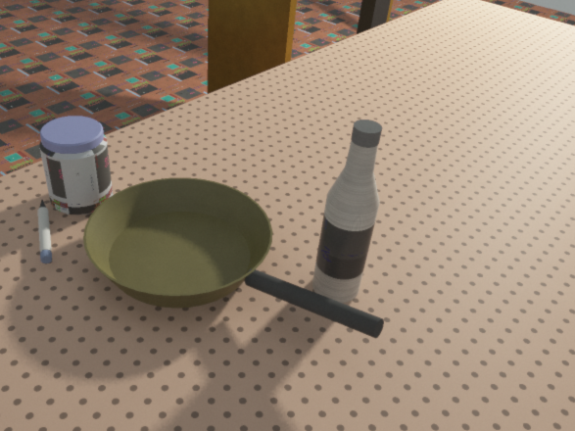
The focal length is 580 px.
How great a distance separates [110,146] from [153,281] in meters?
0.35

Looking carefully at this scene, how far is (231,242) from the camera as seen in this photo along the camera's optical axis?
2.596 ft

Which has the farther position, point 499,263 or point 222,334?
point 499,263

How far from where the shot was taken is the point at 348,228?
2.145ft

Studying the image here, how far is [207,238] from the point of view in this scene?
2.602ft

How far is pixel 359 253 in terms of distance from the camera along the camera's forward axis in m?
0.68

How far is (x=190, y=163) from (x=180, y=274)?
0.27 m

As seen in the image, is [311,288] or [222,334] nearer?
[222,334]

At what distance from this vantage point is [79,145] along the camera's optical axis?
747 millimetres

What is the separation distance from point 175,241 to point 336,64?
720mm

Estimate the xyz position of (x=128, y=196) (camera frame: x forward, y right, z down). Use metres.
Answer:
(0.799, -0.222, -0.027)

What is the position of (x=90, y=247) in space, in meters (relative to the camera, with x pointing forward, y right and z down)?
(0.705, -0.244, 0.039)

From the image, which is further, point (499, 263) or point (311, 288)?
point (499, 263)

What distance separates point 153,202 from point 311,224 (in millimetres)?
230

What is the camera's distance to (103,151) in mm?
781

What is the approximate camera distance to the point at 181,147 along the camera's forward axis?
98.6cm

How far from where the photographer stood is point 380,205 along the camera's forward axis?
0.90 m
